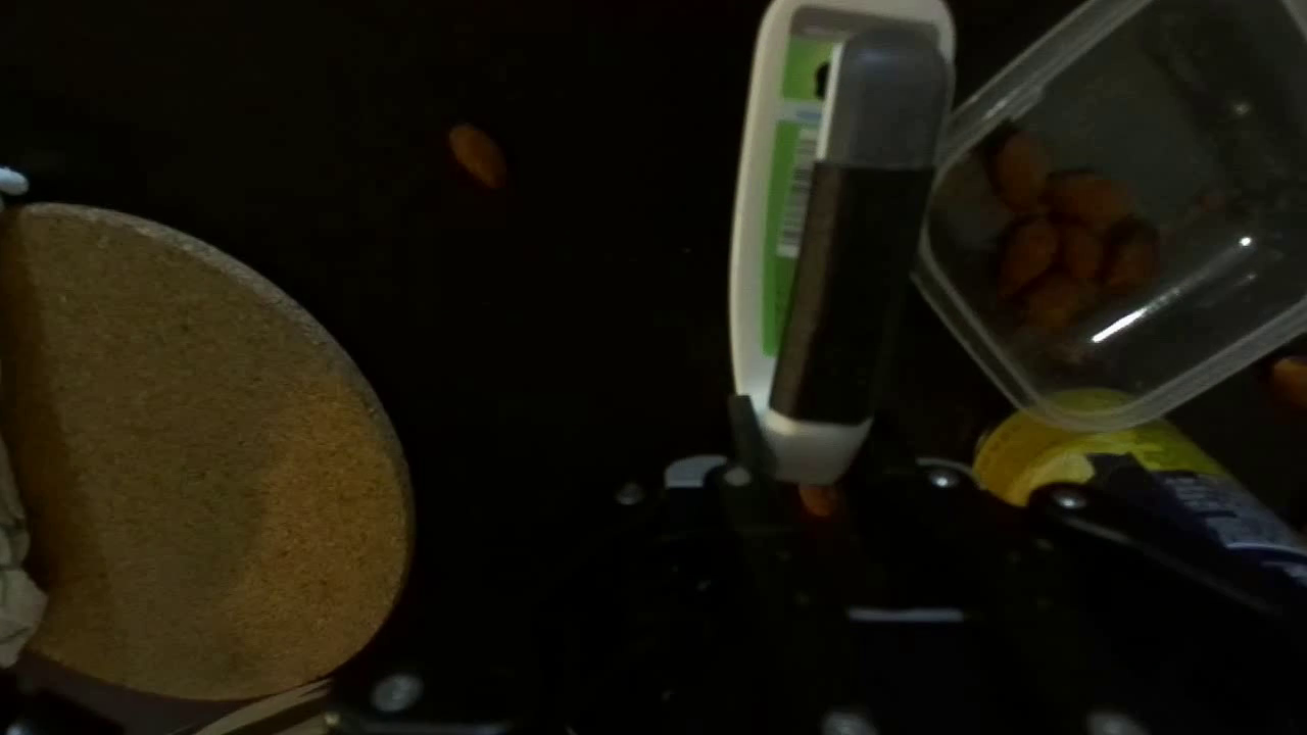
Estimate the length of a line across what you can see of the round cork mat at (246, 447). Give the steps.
Physical size ≈ 12.4 cm
Edge pixels: (13, 457), (398, 441)
Size in the image = √((398 - 13)² + (457 - 441)²) = 385 px
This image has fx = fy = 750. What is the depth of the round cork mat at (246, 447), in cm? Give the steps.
Distance from the camera = focal length · physical size / size in the image = 750 · 12.4 / 385 = 24.2 cm
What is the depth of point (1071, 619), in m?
0.088
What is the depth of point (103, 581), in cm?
25.6
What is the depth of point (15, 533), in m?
0.236
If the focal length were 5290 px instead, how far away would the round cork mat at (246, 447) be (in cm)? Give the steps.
Distance from the camera = focal length · physical size / size in the image = 5290 · 12.4 / 385 = 170.4 cm
